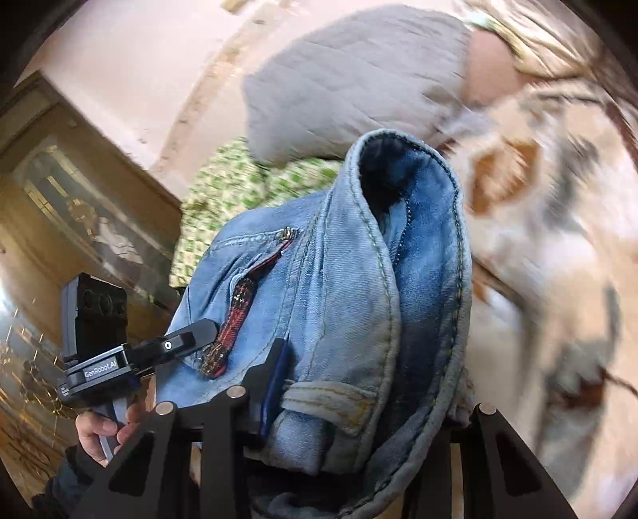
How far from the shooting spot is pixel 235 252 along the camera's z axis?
0.156 m

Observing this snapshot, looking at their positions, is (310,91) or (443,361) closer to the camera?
(443,361)

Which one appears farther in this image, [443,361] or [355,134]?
[355,134]

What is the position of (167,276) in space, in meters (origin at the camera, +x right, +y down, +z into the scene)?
(-0.782, -0.027, 1.057)

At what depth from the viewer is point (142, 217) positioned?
97.7cm

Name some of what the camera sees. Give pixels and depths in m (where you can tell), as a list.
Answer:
- wooden cabinet [80, 199]
- jeans [339, 279]: 0.083 m

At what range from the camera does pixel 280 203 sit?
20.64 inches

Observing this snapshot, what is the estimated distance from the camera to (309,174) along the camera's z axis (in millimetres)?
489

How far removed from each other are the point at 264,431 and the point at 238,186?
23.77 inches

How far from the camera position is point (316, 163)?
47.5cm

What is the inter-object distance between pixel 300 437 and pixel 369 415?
2.1 centimetres

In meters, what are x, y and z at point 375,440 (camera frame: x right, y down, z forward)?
(0.016, 0.049, 0.064)

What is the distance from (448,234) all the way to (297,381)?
72mm

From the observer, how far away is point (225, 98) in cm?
70.9

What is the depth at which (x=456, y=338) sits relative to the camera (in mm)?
63

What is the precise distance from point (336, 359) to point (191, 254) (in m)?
0.714

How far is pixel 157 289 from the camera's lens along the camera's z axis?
1.002 metres

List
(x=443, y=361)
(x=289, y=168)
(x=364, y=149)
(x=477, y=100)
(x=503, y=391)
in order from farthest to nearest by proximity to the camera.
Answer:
(x=289, y=168) > (x=477, y=100) > (x=503, y=391) > (x=364, y=149) > (x=443, y=361)
